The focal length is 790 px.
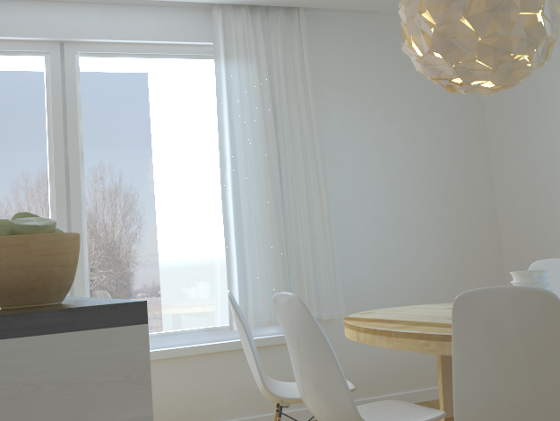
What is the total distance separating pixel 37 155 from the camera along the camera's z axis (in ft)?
15.7

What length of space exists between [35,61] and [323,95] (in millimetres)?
1917

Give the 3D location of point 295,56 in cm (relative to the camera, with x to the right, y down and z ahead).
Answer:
(10, -105, 533)

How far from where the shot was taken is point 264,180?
5.11 m

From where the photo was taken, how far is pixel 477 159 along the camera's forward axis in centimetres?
585

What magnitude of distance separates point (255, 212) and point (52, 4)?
71.0 inches

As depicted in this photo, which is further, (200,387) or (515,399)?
(200,387)

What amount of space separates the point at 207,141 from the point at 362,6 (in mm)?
1442

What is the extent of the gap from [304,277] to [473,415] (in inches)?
125

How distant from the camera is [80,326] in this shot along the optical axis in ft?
4.48

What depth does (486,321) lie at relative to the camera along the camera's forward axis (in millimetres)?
1891

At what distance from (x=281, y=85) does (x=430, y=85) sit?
1211 mm

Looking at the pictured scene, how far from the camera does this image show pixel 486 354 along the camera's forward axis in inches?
75.3

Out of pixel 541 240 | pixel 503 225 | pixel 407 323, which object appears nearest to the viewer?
pixel 407 323

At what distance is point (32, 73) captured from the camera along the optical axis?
4.80m

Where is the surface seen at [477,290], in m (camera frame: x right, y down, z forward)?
(0.46, 0.19, 1.89)

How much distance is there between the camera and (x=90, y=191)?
16.0 ft

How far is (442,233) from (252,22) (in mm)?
2000

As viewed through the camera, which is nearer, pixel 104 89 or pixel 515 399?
pixel 515 399

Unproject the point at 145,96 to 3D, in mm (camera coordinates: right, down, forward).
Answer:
(-865, -732, 5054)

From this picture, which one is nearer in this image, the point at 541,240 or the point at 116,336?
the point at 116,336

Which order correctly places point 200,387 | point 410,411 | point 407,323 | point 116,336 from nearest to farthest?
1. point 116,336
2. point 410,411
3. point 407,323
4. point 200,387

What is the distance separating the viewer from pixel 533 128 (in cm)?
544
